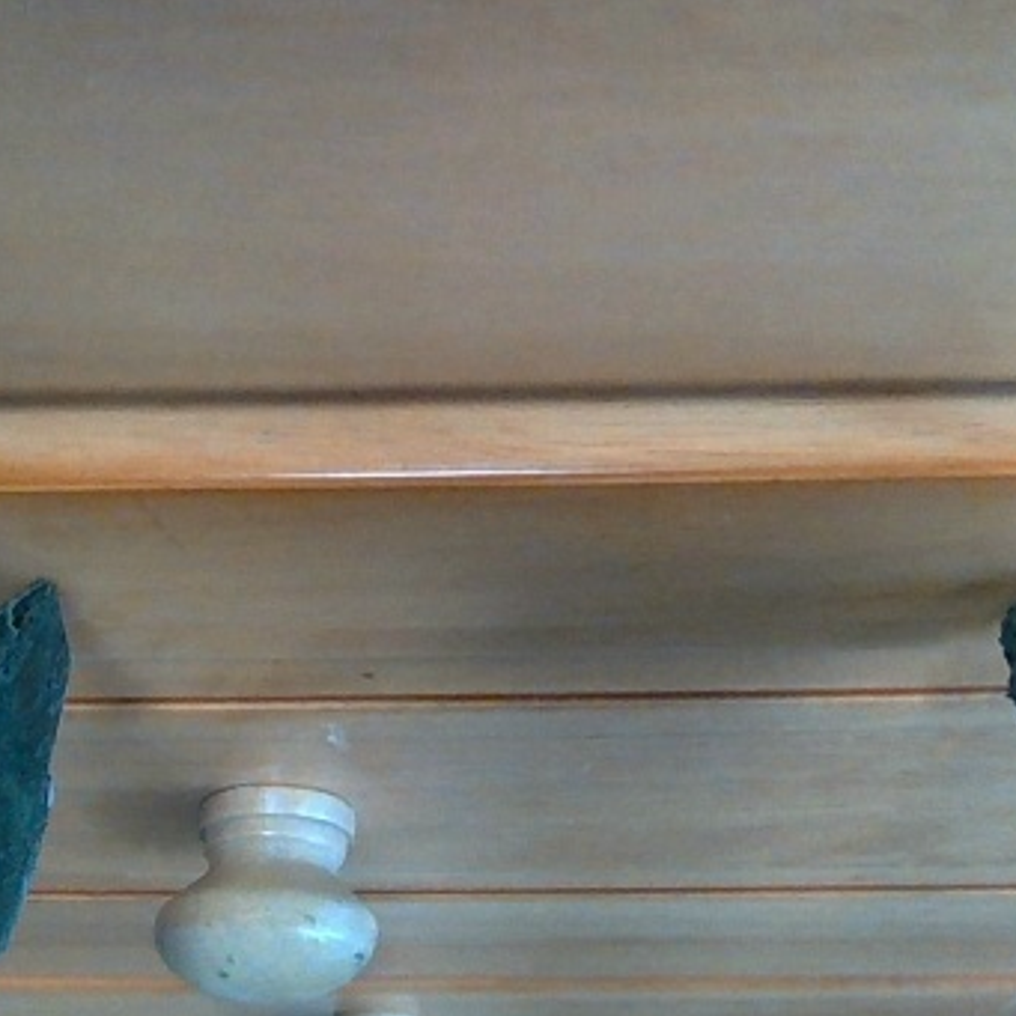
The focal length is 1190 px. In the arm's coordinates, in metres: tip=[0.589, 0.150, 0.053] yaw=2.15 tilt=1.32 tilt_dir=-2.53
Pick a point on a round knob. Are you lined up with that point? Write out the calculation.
Round knob: at (269, 928)
Going straight down, the gripper lands at: (533, 611)
Error right in the image ≈ -0.028 m
Error up in the image ≈ -0.013 m
Image right, in the arm's axes = (cos(yaw), sin(yaw)) = (cos(2.15), sin(2.15)) = (-0.547, 0.837)
Image up, in the arm's axes = (-sin(yaw), cos(yaw)) = (-0.837, -0.547)
Move = error right × image right + error up × image up = -0.028 × (-0.547, 0.837) + (-0.013) × (-0.837, -0.547) = (0.026, -0.016) m
Target = tip + move = (0.589, 0.150) + (0.026, -0.016) = (0.615, 0.134) m
Distance to move = √(0.026² + (-0.016)²) = 0.031 m
Lined up (within 0.02 m)? 0.031 ≥ 0.02, so no
